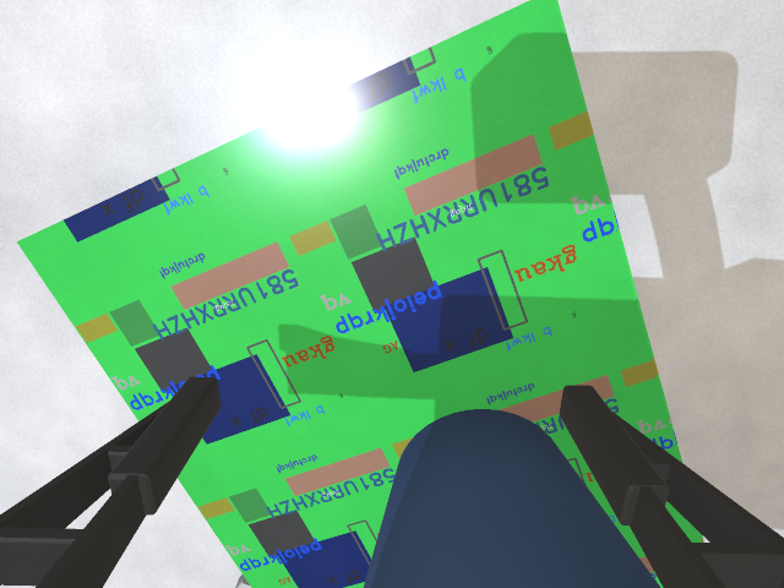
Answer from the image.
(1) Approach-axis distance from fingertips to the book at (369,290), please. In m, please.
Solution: 0.035 metres
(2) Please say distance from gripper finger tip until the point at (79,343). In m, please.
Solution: 0.138 metres
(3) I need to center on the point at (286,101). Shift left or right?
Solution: Left
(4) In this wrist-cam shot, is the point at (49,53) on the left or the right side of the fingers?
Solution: Left
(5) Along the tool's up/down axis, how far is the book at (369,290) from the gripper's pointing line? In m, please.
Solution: Up by 0.012 metres
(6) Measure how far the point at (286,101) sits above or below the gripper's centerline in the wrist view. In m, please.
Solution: Up by 0.063 metres
